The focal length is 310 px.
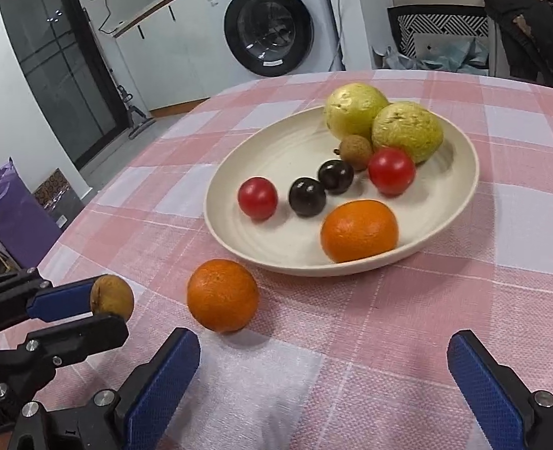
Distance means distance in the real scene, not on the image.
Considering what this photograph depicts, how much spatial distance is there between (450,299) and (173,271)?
0.19m

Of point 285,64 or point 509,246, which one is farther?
point 285,64

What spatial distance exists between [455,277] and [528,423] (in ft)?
0.35

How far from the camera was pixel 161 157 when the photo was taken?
1.311 feet

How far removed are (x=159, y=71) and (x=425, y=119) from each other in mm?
2356

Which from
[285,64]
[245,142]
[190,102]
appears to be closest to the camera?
[245,142]

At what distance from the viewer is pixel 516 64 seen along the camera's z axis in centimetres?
60.2

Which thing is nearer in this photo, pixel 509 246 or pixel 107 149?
pixel 509 246

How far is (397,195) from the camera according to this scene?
0.20 metres

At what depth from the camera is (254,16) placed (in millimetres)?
1315

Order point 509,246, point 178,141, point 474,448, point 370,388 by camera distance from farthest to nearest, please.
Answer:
1. point 178,141
2. point 509,246
3. point 370,388
4. point 474,448

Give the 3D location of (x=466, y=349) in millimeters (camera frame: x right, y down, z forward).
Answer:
(63, 42, 83)

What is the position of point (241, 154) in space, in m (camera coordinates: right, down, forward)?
(-0.032, -0.062, 0.267)

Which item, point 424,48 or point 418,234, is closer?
point 418,234

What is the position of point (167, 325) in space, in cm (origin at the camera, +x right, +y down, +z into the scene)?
(-7.3, 6.4, 18.5)

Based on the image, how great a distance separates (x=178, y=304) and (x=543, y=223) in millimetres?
249

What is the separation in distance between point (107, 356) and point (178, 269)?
0.09 meters

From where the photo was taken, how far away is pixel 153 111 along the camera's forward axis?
94.57 inches

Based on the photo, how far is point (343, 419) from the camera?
0.11 meters

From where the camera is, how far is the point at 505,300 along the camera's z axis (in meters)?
0.12

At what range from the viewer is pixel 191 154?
1.205ft

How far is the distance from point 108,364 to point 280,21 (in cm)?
173.6

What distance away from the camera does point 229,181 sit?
0.823ft
